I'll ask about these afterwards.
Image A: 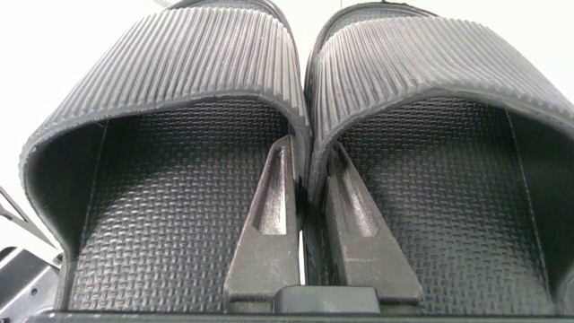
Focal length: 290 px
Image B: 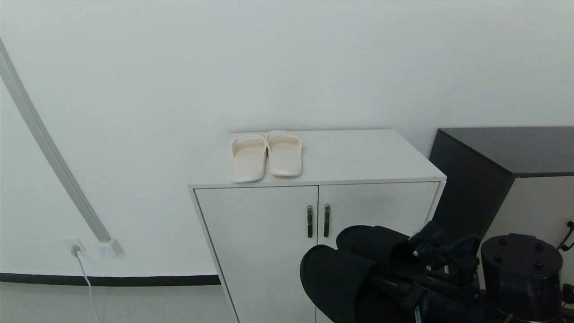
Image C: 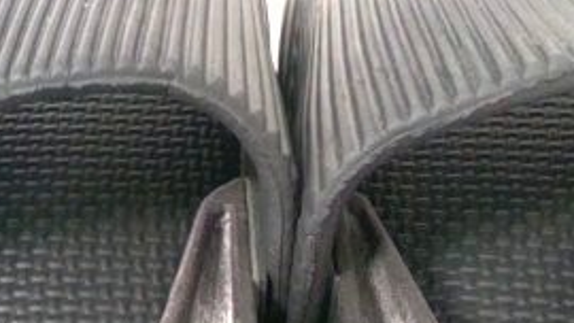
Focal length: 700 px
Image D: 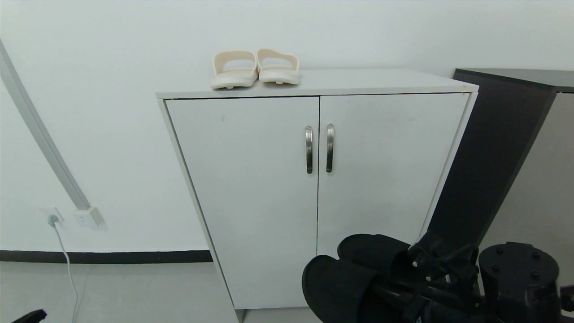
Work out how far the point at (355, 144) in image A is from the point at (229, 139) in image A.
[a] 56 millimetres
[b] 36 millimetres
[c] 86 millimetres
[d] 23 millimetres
[a] 56 millimetres
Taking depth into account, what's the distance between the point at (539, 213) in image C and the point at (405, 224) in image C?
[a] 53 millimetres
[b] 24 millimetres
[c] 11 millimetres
[b] 24 millimetres
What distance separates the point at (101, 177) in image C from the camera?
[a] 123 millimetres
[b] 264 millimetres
[a] 123 millimetres
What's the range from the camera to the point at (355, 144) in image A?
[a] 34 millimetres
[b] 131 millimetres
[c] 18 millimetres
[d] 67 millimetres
[b] 131 millimetres
